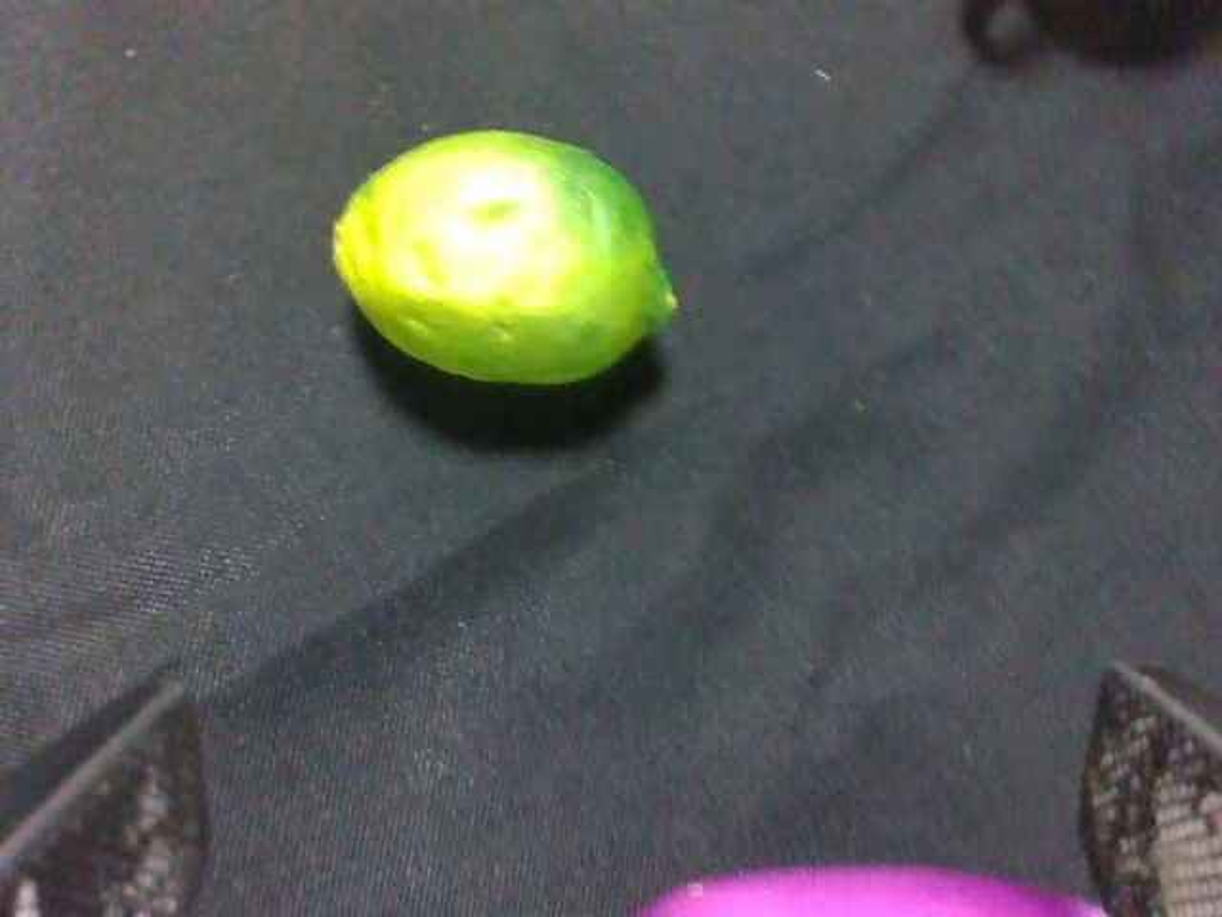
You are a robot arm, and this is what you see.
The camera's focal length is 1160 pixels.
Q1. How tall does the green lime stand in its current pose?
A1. Its top is 5.8 centimeters up.

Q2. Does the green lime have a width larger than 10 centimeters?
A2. no

